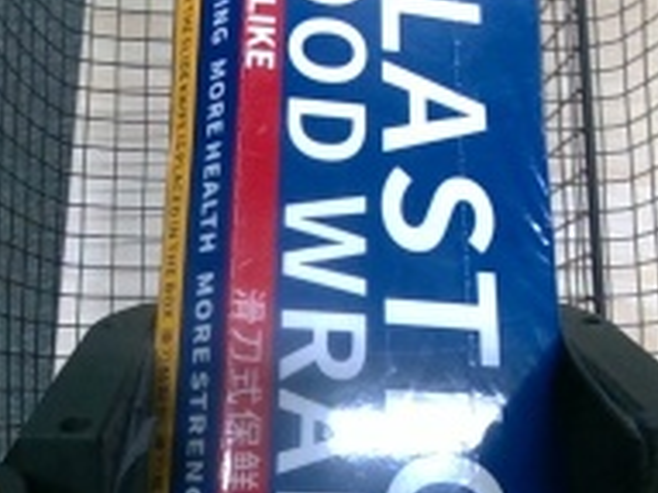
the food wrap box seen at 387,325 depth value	8.7 cm.
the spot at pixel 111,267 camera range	34.8 cm.
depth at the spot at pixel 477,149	9.9 cm.
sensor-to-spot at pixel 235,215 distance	8.7 cm.
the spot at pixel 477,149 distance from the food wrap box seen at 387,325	2.7 cm.
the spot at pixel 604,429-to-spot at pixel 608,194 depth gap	30.8 cm.
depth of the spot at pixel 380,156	9.5 cm.
